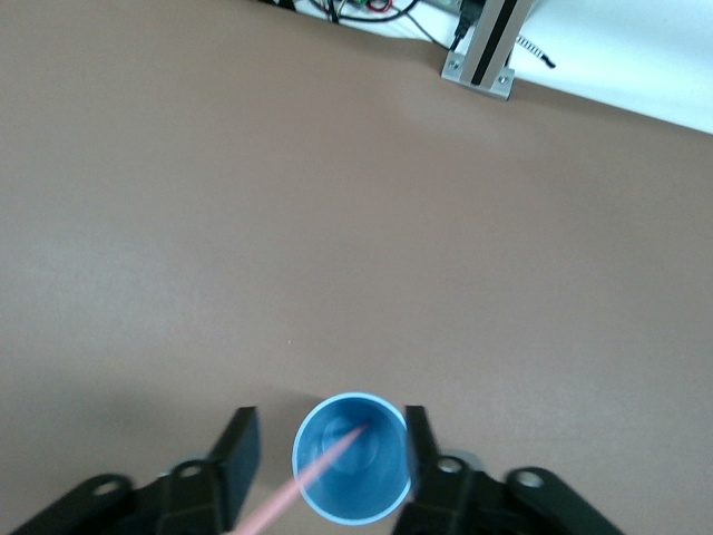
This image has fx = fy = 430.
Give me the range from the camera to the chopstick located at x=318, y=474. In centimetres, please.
Somewhere near 31.2 centimetres.

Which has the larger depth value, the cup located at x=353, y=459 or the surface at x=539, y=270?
That would be the surface at x=539, y=270.

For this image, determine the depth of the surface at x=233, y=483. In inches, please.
Roughly 4.9 inches from the viewpoint.

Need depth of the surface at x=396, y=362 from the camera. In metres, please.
It's about 0.396 metres away.

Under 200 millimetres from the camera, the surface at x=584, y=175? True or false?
False

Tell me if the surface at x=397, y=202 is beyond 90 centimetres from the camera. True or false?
False

